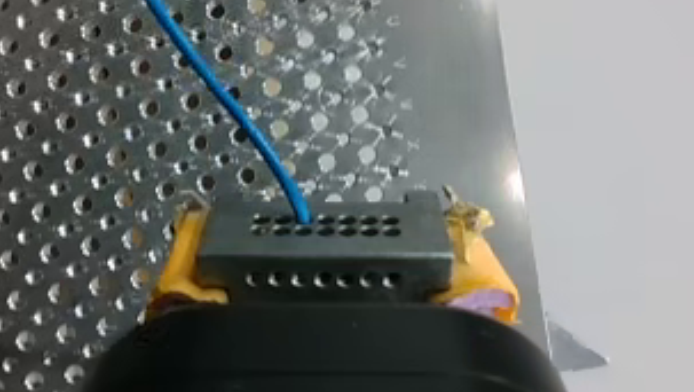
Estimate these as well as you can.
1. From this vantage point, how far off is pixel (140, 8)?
About 33.7 cm from the camera.
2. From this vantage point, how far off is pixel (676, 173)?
About 38.5 cm from the camera.
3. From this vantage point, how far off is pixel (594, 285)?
About 38.2 cm from the camera.
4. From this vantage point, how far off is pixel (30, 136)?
About 34.0 cm from the camera.
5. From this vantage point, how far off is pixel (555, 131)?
About 37.6 cm from the camera.
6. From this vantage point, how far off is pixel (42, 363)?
About 34.3 cm from the camera.
